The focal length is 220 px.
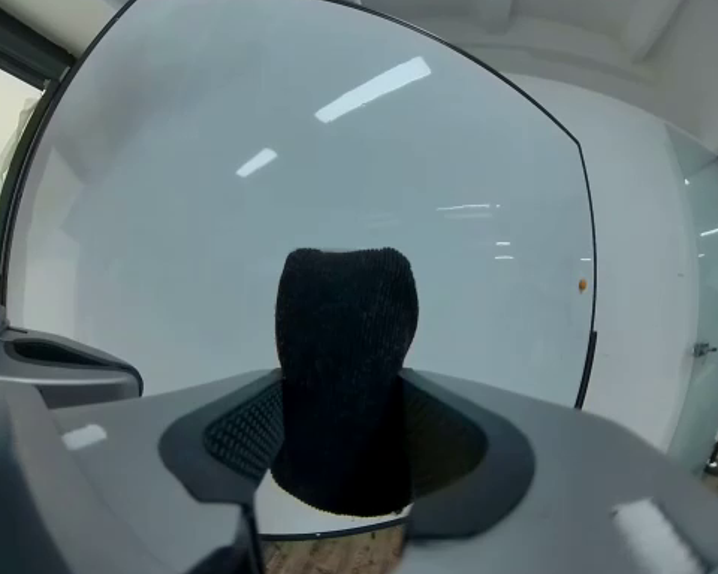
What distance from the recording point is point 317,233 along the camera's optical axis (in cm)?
23.5

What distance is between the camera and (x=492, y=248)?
0.336m

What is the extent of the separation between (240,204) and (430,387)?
0.759 feet

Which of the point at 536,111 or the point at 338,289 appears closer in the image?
the point at 338,289

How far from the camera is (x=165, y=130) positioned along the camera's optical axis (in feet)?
0.554

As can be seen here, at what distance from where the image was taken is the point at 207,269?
0.656ft

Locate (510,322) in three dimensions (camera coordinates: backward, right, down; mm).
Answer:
(-358, 262, 66)

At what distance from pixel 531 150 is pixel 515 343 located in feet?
1.400

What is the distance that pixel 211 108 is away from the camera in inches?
7.28

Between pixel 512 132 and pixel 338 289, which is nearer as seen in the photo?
pixel 338 289

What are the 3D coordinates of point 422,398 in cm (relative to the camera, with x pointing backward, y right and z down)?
(-8.1, 2.4, 4.2)

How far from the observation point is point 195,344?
0.199 meters

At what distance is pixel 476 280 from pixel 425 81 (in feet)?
1.139

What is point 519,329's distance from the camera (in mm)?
369

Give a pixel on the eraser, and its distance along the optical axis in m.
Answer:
(344, 340), 0.094 m

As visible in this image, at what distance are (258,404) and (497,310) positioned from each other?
37.6 cm

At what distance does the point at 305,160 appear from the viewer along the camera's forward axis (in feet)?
0.748
